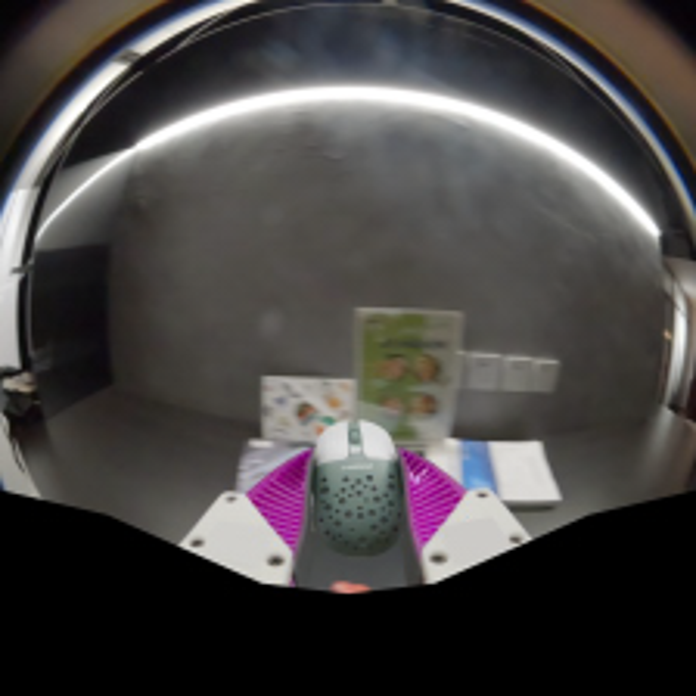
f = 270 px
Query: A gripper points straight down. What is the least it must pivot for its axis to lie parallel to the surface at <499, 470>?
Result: 87°.
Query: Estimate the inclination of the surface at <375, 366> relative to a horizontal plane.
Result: 90°.
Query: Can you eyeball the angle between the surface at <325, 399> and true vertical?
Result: 15°.
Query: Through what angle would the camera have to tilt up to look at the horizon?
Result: 11°.
